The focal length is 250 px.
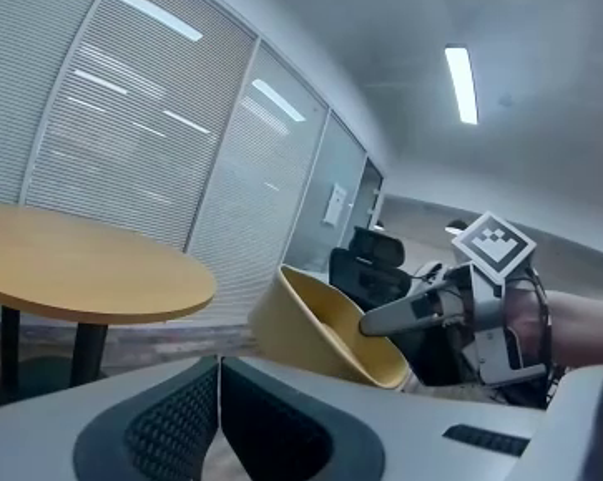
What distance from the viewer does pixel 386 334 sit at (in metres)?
0.268

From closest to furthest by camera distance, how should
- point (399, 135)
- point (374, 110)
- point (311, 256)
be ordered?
point (311, 256) < point (374, 110) < point (399, 135)

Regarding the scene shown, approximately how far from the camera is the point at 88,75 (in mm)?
942

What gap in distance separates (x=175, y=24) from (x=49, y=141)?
1.186 m

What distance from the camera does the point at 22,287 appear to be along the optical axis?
0.276 metres

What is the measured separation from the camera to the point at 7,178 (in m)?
0.702

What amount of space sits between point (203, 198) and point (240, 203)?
15.63 inches

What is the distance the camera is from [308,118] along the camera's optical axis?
8.662 ft

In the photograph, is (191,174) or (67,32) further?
(191,174)

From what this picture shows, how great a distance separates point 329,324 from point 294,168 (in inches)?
98.91

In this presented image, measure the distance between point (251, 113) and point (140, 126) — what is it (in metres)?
1.004

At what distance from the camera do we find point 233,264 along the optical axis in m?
2.305

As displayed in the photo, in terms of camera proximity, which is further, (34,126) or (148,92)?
(148,92)

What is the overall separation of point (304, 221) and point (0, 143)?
113.98 inches

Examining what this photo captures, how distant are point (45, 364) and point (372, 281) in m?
2.049

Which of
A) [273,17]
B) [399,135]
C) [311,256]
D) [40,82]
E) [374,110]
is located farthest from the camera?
[399,135]

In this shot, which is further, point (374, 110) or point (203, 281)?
point (374, 110)

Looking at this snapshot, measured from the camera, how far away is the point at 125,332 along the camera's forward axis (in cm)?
143.7

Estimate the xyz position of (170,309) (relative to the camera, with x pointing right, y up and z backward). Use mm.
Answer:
(-301, -167, -520)

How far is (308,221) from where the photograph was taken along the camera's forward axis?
3130mm

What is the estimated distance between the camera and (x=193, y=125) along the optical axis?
160.7 cm

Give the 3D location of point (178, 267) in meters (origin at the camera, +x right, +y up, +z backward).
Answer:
(-0.469, -0.109, -0.884)

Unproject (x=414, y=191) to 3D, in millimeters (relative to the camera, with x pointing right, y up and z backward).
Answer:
(2096, 879, -4681)
